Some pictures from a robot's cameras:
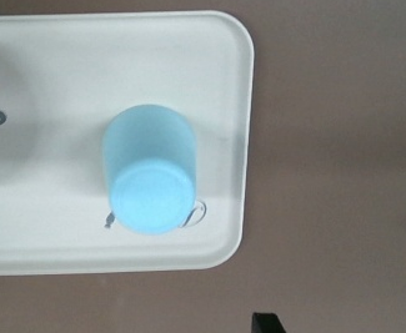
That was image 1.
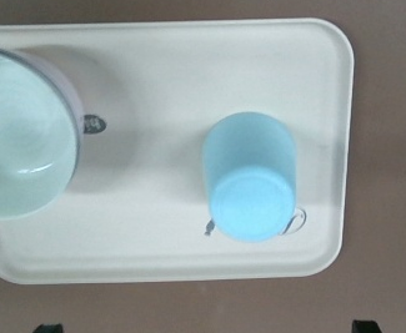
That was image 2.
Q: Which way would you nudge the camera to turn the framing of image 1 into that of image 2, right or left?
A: Left
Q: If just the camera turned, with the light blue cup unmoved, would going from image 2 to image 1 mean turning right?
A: Yes
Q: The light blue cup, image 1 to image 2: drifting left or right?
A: Right
